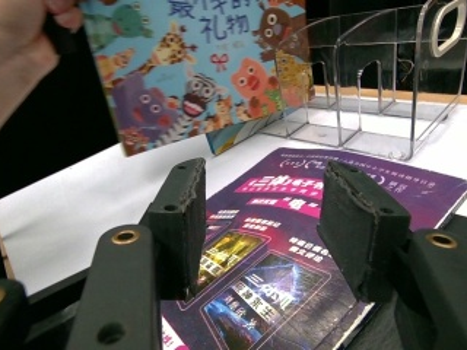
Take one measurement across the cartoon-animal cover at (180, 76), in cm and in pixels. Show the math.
True span: about 26.6 cm
Edge pixels: (99, 78), (311, 74)
Span in the image = sqrt((311 - 99)^2 + (78 - 74)^2) = 212 px
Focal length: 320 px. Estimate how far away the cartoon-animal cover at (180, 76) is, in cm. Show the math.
Distance = focal length * true span / span in the image = 320 * 26.6 / 212 = 40.2 cm
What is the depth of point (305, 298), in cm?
16.5
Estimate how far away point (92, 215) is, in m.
0.38
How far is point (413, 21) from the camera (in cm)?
37.2
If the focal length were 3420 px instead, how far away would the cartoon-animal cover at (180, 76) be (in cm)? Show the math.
Distance = focal length * true span / span in the image = 3420 * 26.6 / 212 = 429.1 cm
